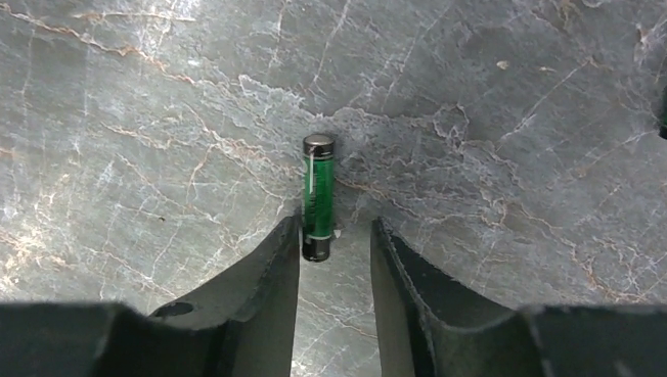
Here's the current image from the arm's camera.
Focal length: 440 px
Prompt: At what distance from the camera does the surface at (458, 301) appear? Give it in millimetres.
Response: 78 millimetres

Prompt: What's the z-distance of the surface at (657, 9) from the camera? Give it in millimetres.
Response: 115 millimetres

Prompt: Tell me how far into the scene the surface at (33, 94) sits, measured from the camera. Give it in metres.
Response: 0.140 metres

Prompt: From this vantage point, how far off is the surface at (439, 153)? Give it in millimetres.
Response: 139 millimetres

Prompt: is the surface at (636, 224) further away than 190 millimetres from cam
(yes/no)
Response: no

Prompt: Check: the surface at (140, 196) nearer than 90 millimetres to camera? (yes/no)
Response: no

